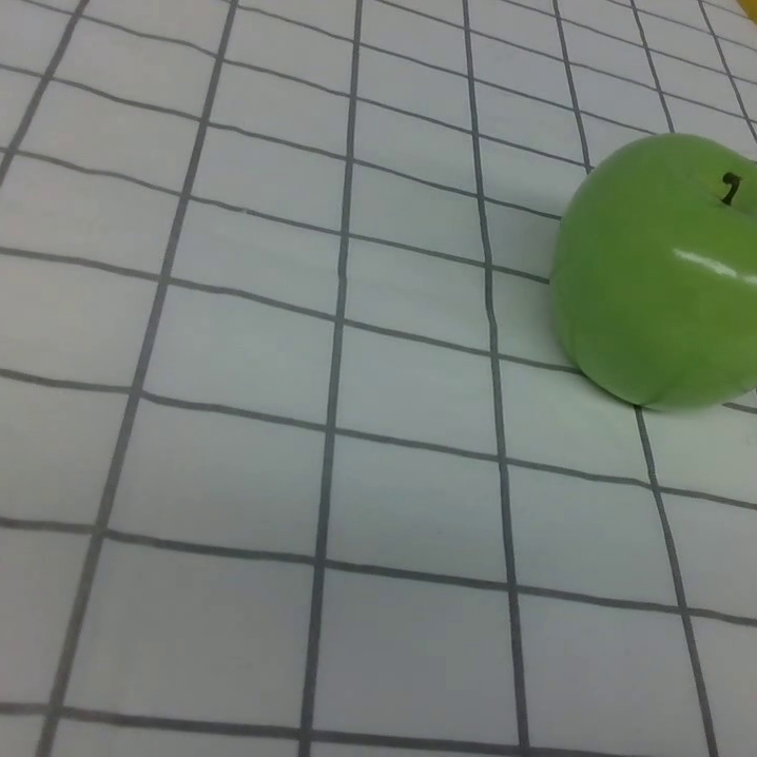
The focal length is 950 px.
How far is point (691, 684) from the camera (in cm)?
22.1
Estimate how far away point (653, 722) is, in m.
0.210
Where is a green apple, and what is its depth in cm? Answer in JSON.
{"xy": [687, 273], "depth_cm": 24.0}
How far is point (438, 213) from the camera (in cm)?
30.7
